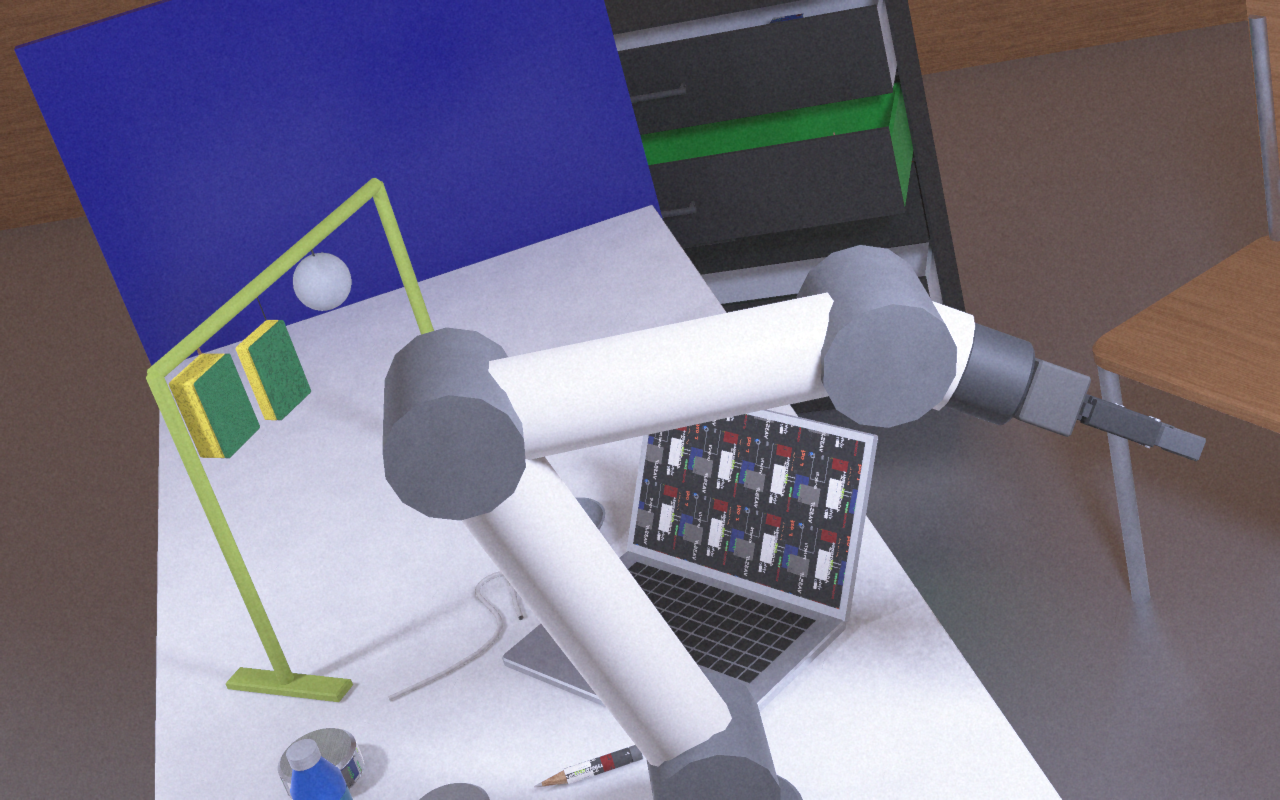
> Which one is closer to the lens, the surface at (803, 407) or the ball at pixel (322, 281), in this image?
ball at pixel (322, 281)
> How far away from the viewer does the surface at (478, 790) sit, in feet?
5.9
> How far away from the viewer does the sponge at pixel (273, 369) sit, in feet?
6.6
